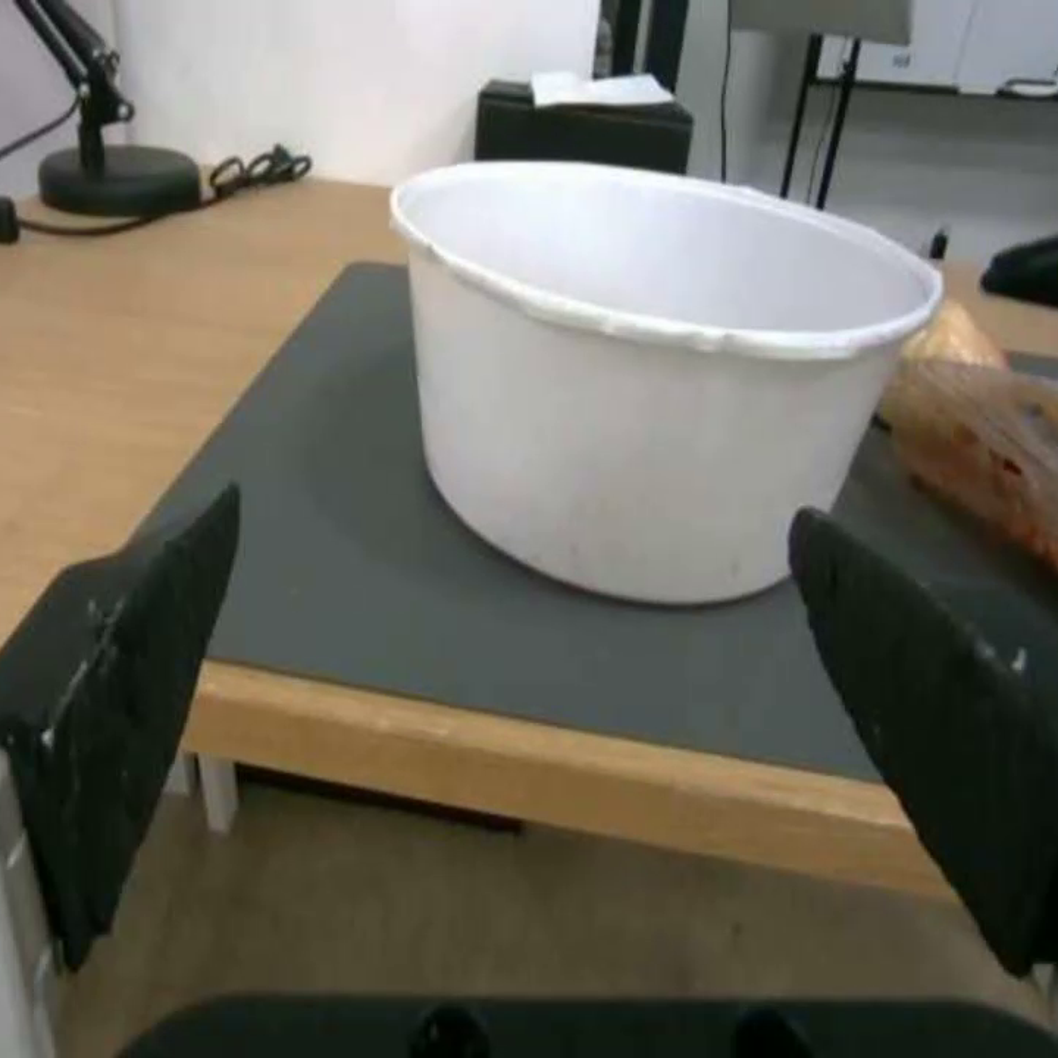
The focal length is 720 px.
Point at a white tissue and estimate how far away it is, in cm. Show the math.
Pixel: (557, 90)
Opposite edges: (532, 89), (664, 89)
Size in the image = 664 - 532 = 132 px
Actual size ≈ 12.8 cm
Distance from the camera = focal length × actual size / size in the image = 720 × 12.8 / 132 = 69.8 cm
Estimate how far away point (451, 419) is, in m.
0.288
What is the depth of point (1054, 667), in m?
0.080
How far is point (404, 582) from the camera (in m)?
0.284
